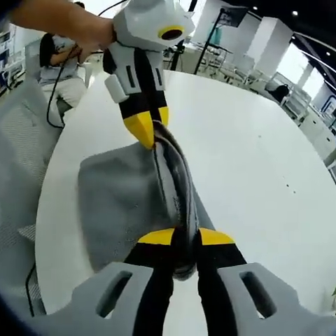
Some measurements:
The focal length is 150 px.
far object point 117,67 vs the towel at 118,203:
The towel at 118,203
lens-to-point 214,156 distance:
32.7 cm
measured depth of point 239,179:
30.2 cm
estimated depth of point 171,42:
13.9 cm
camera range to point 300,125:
174.8 cm
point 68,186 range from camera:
22.0 cm
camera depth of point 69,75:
69.3 cm
